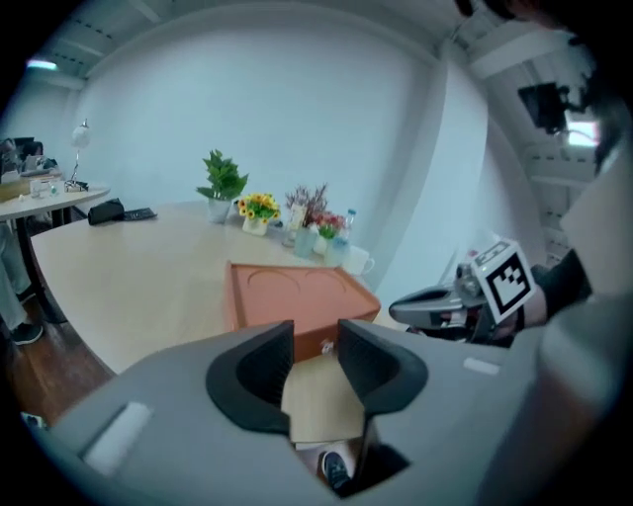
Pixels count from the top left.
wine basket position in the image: Not visible.
nearer to lens (pixel [261, 243] / pixel [434, 229]): Pixel [261, 243].
the box at [296, 295] z-depth: 21.6 cm.
